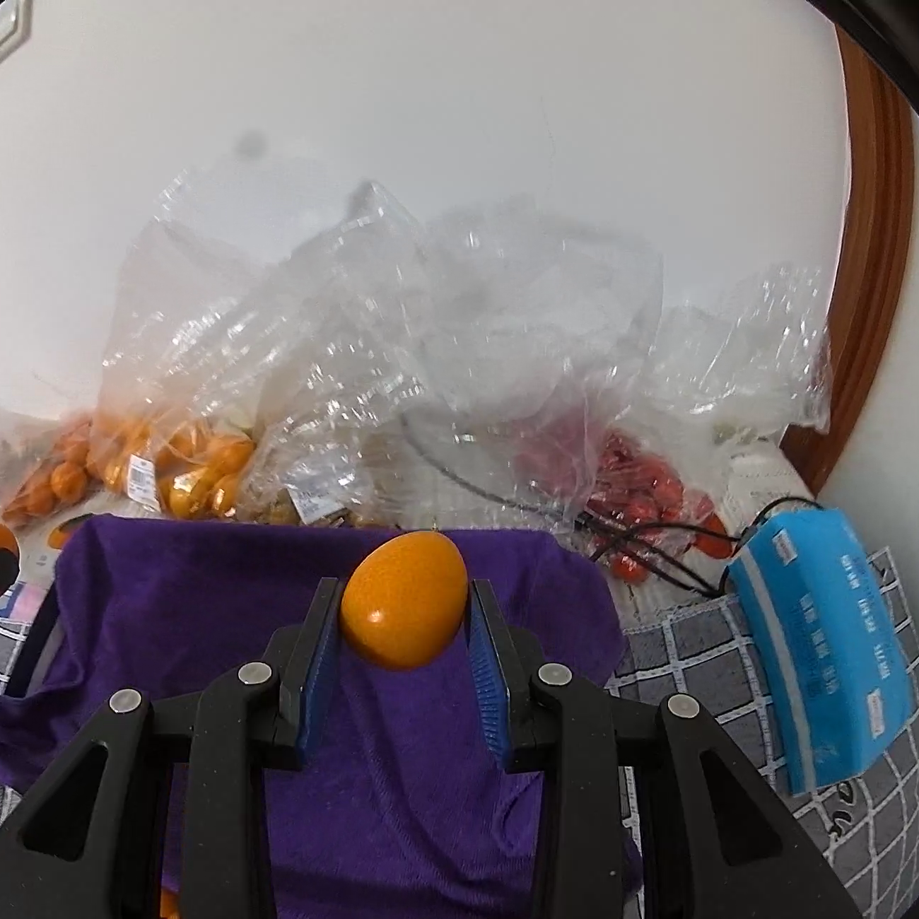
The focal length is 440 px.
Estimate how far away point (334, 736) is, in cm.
18.6
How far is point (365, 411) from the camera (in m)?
0.23
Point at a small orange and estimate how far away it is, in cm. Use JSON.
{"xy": [68, 480], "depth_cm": 32.3}
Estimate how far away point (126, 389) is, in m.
0.29
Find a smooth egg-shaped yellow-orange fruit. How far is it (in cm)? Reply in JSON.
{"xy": [406, 598], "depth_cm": 10.2}
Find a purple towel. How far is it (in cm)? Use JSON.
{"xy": [402, 818], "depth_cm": 15.2}
